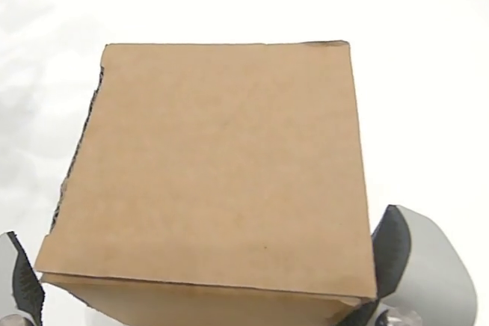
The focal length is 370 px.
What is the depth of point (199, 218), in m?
0.09
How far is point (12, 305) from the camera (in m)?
0.09
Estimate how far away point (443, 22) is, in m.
0.24
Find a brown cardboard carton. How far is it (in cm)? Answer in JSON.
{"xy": [217, 158], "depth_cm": 10.0}
